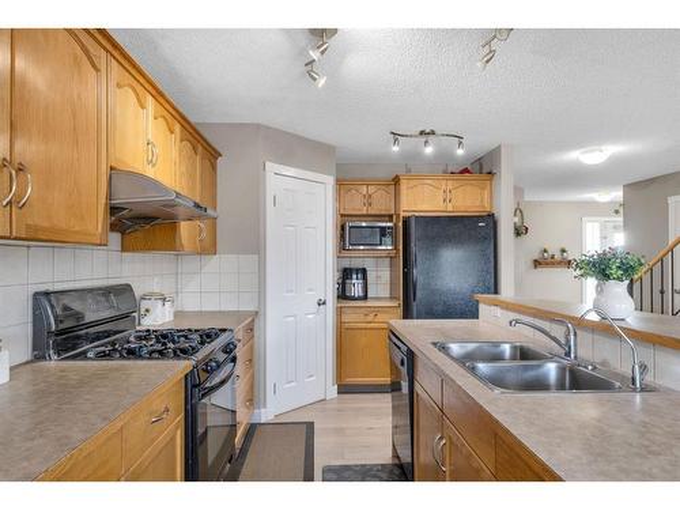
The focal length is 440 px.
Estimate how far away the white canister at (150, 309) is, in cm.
271.7
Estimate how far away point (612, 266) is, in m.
1.655
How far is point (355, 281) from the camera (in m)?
4.336
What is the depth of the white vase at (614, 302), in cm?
166.4
